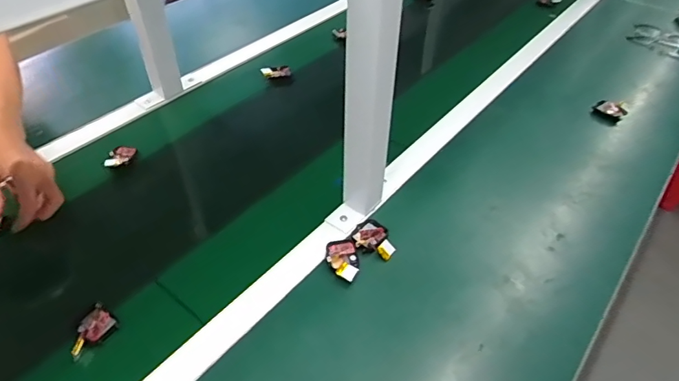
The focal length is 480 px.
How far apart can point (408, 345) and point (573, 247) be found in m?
0.254

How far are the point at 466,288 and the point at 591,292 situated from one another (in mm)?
156

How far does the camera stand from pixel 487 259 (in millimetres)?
596

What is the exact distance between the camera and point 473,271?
1.901 feet

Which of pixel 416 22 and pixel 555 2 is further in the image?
pixel 416 22

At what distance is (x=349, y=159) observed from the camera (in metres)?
0.591

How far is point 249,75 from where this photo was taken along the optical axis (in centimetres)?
87.8

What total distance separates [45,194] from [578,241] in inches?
27.27

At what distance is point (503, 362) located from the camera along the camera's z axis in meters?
0.502

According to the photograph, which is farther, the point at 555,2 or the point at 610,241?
the point at 555,2

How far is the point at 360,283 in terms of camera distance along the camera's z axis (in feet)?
1.834

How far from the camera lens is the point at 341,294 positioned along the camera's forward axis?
55.0 cm

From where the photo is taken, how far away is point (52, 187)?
0.629 meters

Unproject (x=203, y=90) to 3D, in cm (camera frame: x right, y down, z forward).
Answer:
(-25.5, -18.7, 89.3)

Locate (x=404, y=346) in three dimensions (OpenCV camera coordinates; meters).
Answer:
(0.071, 0.170, 0.517)

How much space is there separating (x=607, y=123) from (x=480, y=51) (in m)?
0.615

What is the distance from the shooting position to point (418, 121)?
1658 millimetres

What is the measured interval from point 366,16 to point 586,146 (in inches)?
17.90

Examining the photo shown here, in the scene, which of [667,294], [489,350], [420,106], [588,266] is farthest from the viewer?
[420,106]

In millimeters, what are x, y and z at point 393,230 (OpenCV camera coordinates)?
(68, 51, 604)

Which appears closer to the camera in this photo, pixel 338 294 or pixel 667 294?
pixel 338 294

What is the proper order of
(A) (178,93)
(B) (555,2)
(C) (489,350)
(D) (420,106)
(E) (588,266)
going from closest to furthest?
(C) (489,350)
(E) (588,266)
(A) (178,93)
(B) (555,2)
(D) (420,106)

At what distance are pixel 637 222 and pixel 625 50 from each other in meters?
0.447
